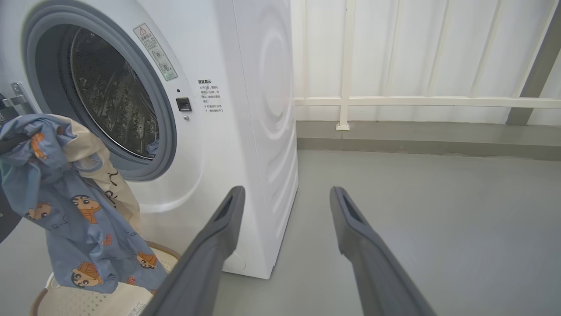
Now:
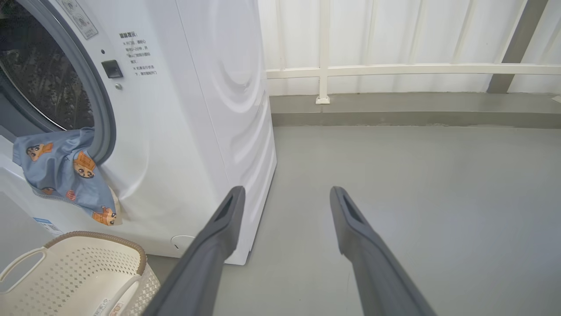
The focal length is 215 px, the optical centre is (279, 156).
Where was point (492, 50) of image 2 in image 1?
[510, 85]
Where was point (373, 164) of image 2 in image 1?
[392, 190]
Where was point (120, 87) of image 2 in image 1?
[187, 118]
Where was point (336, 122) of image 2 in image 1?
[355, 148]
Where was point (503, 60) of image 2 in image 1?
[521, 95]
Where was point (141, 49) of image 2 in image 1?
[213, 93]
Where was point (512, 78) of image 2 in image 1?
[531, 111]
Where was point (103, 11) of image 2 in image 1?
[188, 63]
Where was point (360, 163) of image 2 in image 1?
[379, 189]
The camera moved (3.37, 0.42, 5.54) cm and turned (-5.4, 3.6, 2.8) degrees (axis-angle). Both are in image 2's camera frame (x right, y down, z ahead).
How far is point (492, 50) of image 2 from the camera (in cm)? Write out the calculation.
In image 1: (510, 85)
Lens distortion: too large to triangulate
Depth by eye ≈ 85.6 cm
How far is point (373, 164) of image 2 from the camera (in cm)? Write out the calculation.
In image 1: (392, 190)
Lens distortion: small
Without the rotation = (392, 190) rotated by (5.4, -3.6, -2.8) degrees = (375, 164)
Disparity in x = 375 - 373 = 2 px, too small to triangulate
Depth by eye ≈ 74.0 cm
